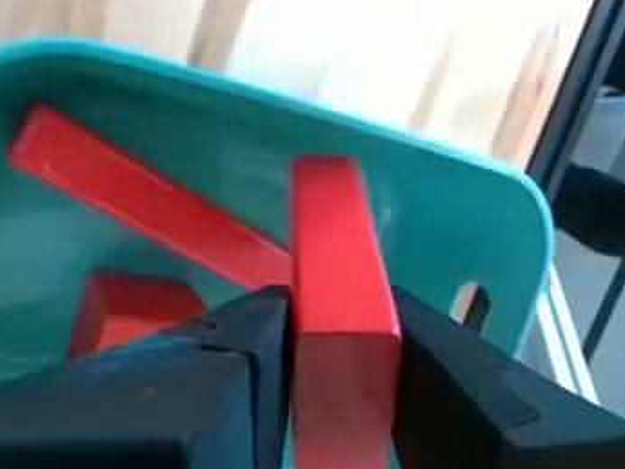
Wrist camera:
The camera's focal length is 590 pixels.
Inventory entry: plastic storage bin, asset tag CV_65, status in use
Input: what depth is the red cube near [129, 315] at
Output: 5.9 inches
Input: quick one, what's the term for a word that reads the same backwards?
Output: A palindrome
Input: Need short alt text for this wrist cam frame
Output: Gripper holding a block over a bin
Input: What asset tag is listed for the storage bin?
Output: The storage bin's asset tag is CV_65.
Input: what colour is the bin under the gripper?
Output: The bin is teal.
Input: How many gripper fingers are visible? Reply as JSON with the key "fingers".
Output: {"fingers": 2}
